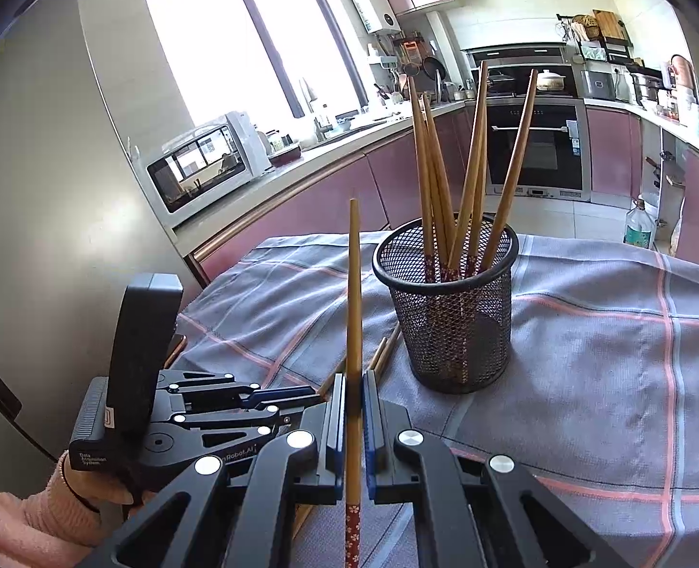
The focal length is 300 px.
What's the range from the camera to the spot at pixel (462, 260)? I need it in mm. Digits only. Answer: 187
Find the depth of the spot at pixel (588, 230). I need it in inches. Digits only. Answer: 54.6
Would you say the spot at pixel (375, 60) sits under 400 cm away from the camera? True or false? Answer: true
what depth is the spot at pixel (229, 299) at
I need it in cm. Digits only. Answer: 42.0
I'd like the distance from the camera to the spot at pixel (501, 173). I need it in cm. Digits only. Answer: 200.7
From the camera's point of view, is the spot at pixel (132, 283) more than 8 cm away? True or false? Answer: true
